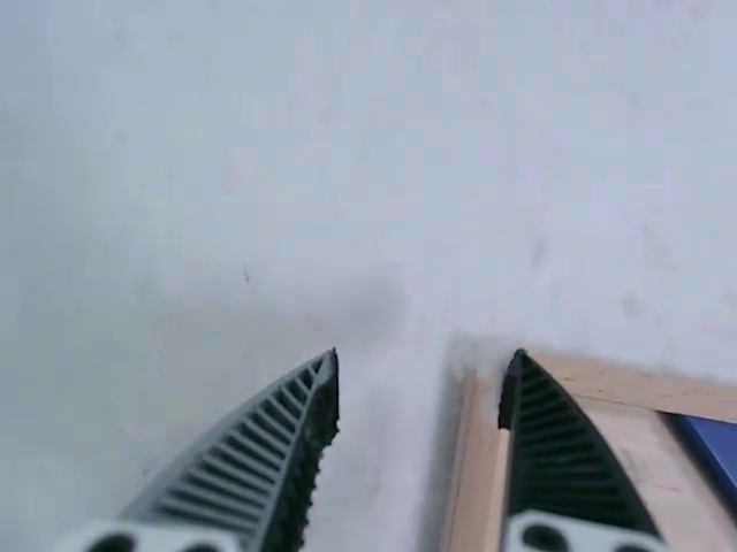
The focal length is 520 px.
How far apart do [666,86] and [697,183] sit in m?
0.034

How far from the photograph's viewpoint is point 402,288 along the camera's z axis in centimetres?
16.0

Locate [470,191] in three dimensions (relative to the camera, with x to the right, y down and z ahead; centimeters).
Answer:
(3.3, -2.7, 16.6)

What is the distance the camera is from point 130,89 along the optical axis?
0.532 ft

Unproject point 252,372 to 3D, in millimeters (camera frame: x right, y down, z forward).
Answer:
(-34, 28, 154)

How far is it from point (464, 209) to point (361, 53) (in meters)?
0.061

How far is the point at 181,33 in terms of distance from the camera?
0.166 m

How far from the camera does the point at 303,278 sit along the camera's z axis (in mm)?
158

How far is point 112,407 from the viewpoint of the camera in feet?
0.490

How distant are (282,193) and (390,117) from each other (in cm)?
4.3

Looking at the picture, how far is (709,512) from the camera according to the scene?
0.515 feet

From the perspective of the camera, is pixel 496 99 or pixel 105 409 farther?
pixel 496 99

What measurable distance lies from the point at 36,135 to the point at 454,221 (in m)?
0.131

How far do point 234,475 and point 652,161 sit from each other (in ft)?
0.524

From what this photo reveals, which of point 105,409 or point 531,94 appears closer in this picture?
point 105,409

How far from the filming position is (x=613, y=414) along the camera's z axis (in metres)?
0.159

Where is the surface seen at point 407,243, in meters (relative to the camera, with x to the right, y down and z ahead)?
(0.012, -0.010, 0.162)

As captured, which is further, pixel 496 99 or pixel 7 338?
pixel 496 99

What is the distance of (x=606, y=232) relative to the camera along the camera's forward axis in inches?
6.59

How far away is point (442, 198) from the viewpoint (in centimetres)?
16.5

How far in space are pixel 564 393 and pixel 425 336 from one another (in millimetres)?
54
